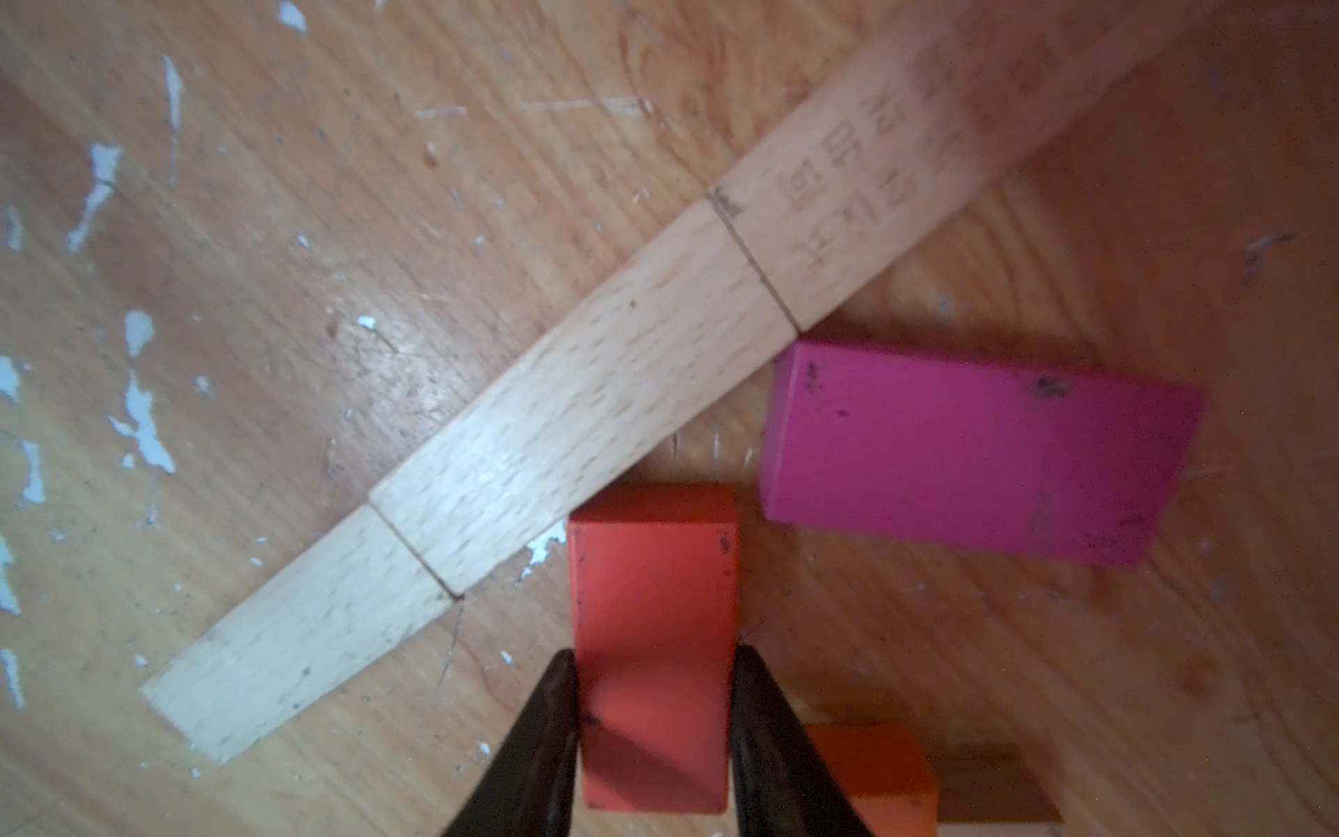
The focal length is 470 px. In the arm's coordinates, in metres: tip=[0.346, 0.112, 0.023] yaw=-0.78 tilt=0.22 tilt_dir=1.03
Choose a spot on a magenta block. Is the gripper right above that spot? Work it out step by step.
Magenta block: at (978, 448)
Going straight down, the gripper lands at: (659, 676)
Gap right in the image ≈ 0.050 m
Gap up in the image ≈ 0.049 m
Image right, in the arm's axes = (cos(yaw), sin(yaw)) = (cos(-0.78), sin(-0.78)) = (0.711, -0.703)
Image up, in the arm's axes = (-sin(yaw), cos(yaw)) = (0.703, 0.711)
Move = gap right * image right + gap up * image up = 0.050 * (0.711, -0.703) + 0.049 * (0.703, 0.711) = (0.070, 0.000) m
Target = tip + move = (0.346, 0.112) + (0.070, 0.000) = (0.416, 0.112) m
Distance to move = sqrt(0.070^2 + 0.000^2) = 0.070 m
Lined up (within 0.02 m)? 0.070 >= 0.02, so no
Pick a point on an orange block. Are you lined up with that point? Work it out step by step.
Orange block: at (869, 768)
Going straight down, the gripper lands at: (659, 676)
Gap right in the image ≈ 0.043 m
Gap up in the image ≈ -0.018 m
Image right, in the arm's axes = (cos(yaw), sin(yaw)) = (cos(-0.78), sin(-0.78)) = (0.711, -0.703)
Image up, in the arm's axes = (-sin(yaw), cos(yaw)) = (0.703, 0.711)
Move = gap right * image right + gap up * image up = 0.043 * (0.711, -0.703) + (-0.018) * (0.703, 0.711) = (0.018, -0.043) m
Target = tip + move = (0.346, 0.112) + (0.018, -0.043) = (0.364, 0.069) m
Distance to move = sqrt(0.018^2 + (-0.043)^2) = 0.047 m
Lined up (within 0.02 m)? 0.047 >= 0.02, so no
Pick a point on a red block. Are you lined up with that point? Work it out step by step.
Red block: at (653, 566)
Going straight down, the gripper lands at: (659, 676)
Gap right in the image ≈ -0.001 m
Gap up in the image ≈ 0.028 m
Image right, in the arm's axes = (cos(yaw), sin(yaw)) = (cos(-0.78), sin(-0.78)) = (0.711, -0.703)
Image up, in the arm's axes = (-sin(yaw), cos(yaw)) = (0.703, 0.711)
Move = gap right * image right + gap up * image up = -0.001 * (0.711, -0.703) + 0.028 * (0.703, 0.711) = (0.019, 0.021) m
Target = tip + move = (0.346, 0.112) + (0.019, 0.021) = (0.365, 0.133) m
Distance to move = sqrt(0.019^2 + 0.021^2) = 0.028 m
Lined up (within 0.02 m)? 0.028 >= 0.02, so no
